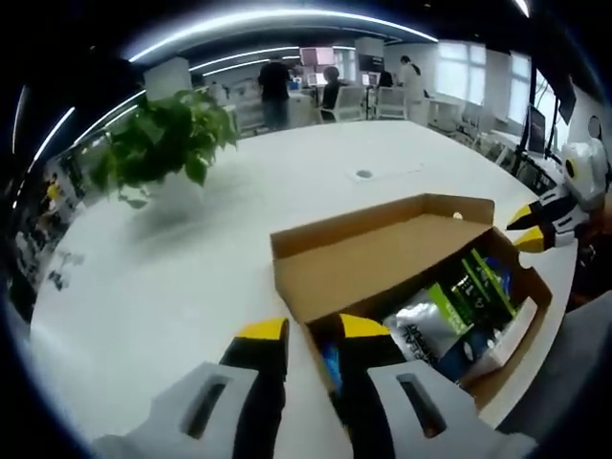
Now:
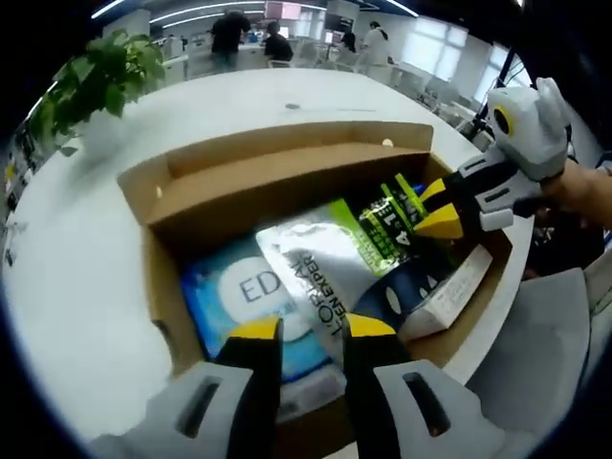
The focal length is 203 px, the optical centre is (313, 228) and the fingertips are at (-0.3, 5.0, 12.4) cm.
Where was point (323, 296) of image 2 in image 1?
[423, 354]
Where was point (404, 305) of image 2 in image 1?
[475, 353]
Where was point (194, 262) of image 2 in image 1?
[331, 340]
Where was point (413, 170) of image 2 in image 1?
[482, 244]
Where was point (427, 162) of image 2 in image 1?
[492, 235]
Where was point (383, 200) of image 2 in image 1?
[465, 274]
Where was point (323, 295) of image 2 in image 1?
[423, 353]
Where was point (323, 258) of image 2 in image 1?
[424, 328]
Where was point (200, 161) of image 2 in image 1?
[309, 241]
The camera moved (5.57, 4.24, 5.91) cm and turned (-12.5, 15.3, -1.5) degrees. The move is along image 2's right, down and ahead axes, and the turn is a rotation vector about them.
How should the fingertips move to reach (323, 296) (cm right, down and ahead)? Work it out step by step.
Same point in image 1: (423, 354)
Lens distortion: too large to triangulate
Depth by eye ≈ 14.0 cm
Right of the camera ≈ 0.7 cm
Down from the camera ≈ 4.9 cm
From the fingertips = (right, down, depth) - fingertips = (0.7, 4.9, 14.0) - (-0.3, 5.0, 12.4) = (1.0, -0.1, 1.6) cm
Between the fingers? no
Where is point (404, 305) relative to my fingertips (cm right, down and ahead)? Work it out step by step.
Same point in image 1: (475, 353)
Lens distortion: too large to triangulate
Depth by eye ≈ 14.2 cm
Right of the camera ≈ 7.3 cm
Down from the camera ≈ 6.2 cm
From the fingertips = (right, down, depth) - fingertips = (7.3, 6.2, 14.2) - (-0.3, 5.0, 12.4) = (7.6, 1.2, 1.8) cm
Between the fingers? no
